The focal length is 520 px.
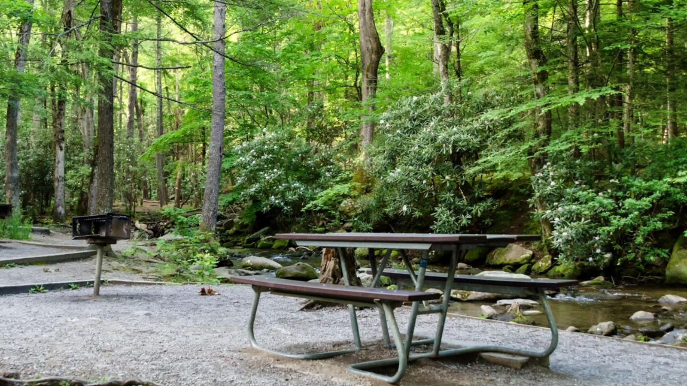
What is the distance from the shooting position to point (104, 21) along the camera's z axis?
932cm

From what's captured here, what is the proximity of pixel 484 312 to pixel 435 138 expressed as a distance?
267 inches

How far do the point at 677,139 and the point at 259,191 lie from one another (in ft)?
40.5

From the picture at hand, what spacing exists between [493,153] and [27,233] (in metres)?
10.8

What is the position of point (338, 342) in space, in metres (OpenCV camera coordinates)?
(-0.04, 1.26, 4.40)

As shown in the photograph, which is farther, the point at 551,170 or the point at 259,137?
the point at 259,137

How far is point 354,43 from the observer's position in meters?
20.5

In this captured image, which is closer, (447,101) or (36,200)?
(447,101)

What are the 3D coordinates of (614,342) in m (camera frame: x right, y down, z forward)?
(2.57, 1.41, 4.95)

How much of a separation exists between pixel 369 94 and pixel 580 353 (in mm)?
13081

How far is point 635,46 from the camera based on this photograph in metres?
11.1

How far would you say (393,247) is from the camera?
135 inches

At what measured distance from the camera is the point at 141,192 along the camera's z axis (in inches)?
1247

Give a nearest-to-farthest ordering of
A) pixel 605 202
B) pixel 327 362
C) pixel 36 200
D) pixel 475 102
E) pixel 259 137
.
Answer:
pixel 327 362
pixel 605 202
pixel 475 102
pixel 259 137
pixel 36 200

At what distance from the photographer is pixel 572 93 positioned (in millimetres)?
11250

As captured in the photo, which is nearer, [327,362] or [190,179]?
[327,362]

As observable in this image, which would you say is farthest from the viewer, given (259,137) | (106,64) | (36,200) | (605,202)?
(36,200)

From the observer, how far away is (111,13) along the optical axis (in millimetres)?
9617

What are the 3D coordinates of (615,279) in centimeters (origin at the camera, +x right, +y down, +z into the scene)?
(579, 184, 1109)

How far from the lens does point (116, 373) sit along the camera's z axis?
116 inches

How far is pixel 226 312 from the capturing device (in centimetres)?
592

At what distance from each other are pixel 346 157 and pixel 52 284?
43.6 feet

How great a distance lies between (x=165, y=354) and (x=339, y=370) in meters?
1.21
